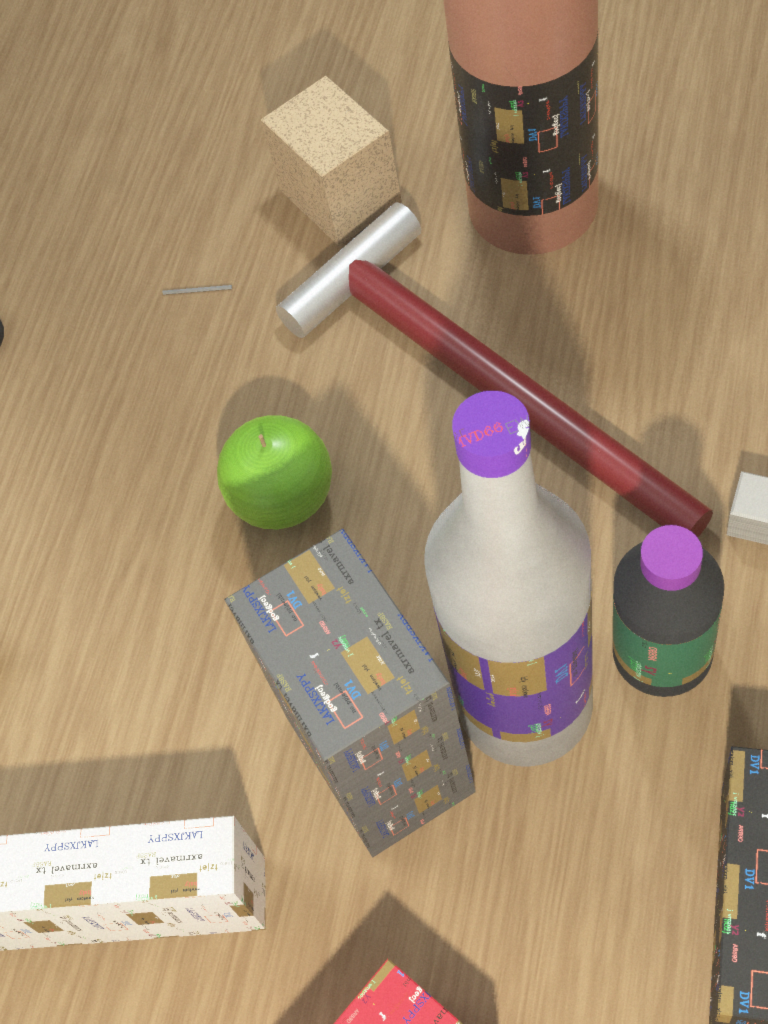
What's the camera depth reading for the hammer at <480, 365>?
A. 19 in
B. 36 in
C. 10 in
D. 5 in
B. 36 in
How much distance separates the camera from the bottle at <666, 612>?
A. 42 in
B. 85 in
C. 60 in
D. 30 in
D. 30 in
The box at <357, 690> is it farther from camera than the surface at <608, 120>?
A. No
B. Yes
A. No
Relative to the surface at <26, 841>, how far back does the surface at <389, 570> sit? Round it.
5 in.
How far does the surface at <514, 427> lie from the point of view of this shot?
A. 13 in
B. 23 in
B. 23 in
Who's farther from the camera here, the surface at <668, 77> or the surface at <359, 978>?
A. the surface at <359, 978>
B. the surface at <668, 77>
B. the surface at <668, 77>
